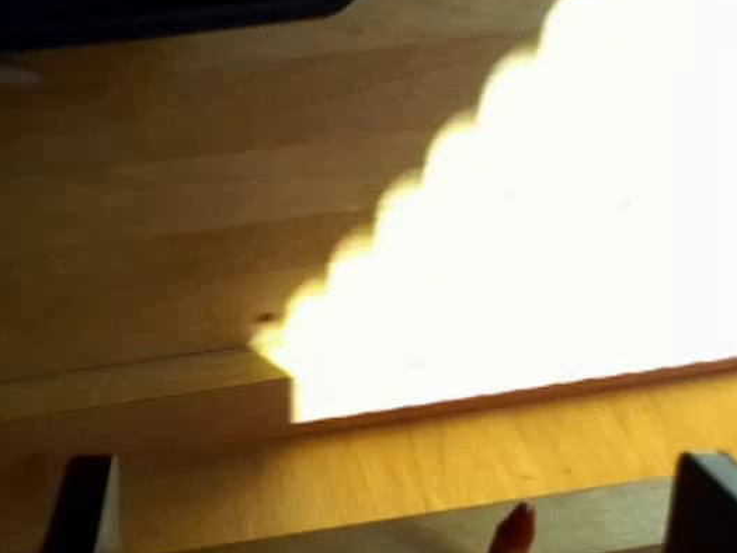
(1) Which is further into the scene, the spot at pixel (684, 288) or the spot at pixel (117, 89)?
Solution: The spot at pixel (684, 288)
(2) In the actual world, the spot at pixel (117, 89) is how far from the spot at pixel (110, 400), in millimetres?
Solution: 134 mm
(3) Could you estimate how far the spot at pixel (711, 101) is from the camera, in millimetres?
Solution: 372 mm
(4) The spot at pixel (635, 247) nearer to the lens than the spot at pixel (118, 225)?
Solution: No
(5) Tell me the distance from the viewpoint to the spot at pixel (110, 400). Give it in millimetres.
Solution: 385 mm
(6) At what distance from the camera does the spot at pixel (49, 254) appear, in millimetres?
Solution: 343 mm
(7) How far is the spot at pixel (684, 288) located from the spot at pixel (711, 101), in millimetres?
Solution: 95 mm
